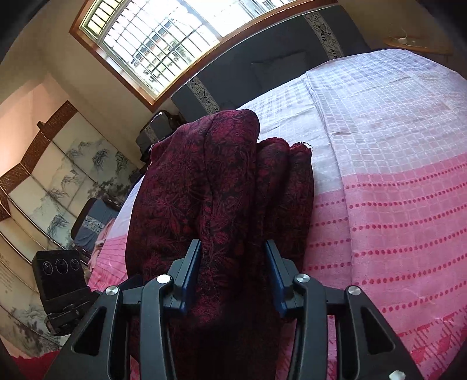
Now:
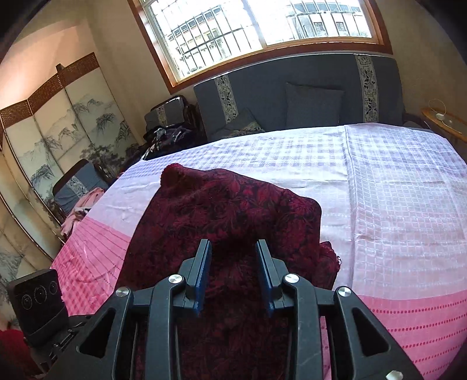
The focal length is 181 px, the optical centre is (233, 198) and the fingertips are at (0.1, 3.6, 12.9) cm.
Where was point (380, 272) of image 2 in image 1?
[367, 153]
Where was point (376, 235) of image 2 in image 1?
[352, 130]
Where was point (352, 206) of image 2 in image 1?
[322, 120]
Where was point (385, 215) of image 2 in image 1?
[357, 115]
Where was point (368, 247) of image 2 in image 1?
[345, 139]
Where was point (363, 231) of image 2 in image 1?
[336, 129]
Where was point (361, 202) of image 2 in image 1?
[329, 113]
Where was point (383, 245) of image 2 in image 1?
[362, 134]
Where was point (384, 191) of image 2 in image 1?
[351, 100]
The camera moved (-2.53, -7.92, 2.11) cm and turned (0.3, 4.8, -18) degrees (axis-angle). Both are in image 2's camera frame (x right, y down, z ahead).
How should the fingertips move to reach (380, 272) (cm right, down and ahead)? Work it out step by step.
In image 1: (367, 153)
Lens distortion: too large to triangulate
Depth ≈ 13.0 cm
Right of the camera ≈ 15.4 cm
Down from the camera ≈ 7.7 cm
From the fingertips = (right, down, depth) - fingertips = (15.4, 7.7, 13.0) - (0.1, 3.6, 12.9) = (15.3, 4.1, 0.1) cm
Is that point where the fingertips would close? no
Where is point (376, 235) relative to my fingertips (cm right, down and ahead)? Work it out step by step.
In image 1: (352, 130)
Lens distortion: too large to triangulate
Depth ≈ 16.3 cm
Right of the camera ≈ 17.2 cm
Down from the camera ≈ 4.4 cm
From the fingertips = (right, down, depth) - fingertips = (17.2, 4.4, 16.3) - (0.1, 3.6, 12.9) = (17.1, 0.8, 3.4) cm
Is that point where the fingertips would close? no
